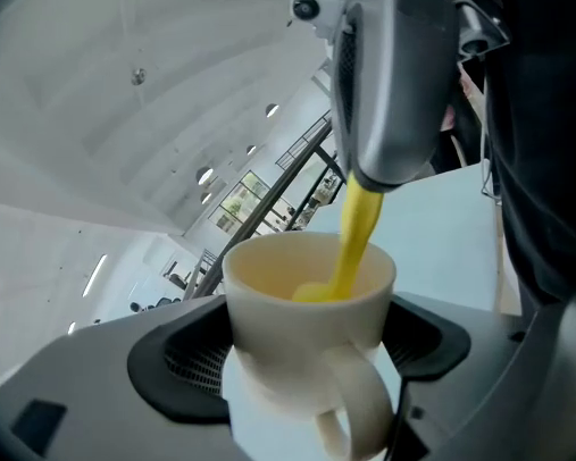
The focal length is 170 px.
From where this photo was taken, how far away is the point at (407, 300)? 0.06 meters
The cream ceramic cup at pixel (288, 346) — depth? 0.05 meters
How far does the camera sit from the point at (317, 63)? 3.42 meters
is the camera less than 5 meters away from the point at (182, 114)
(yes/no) yes
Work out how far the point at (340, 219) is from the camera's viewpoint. 0.70 meters
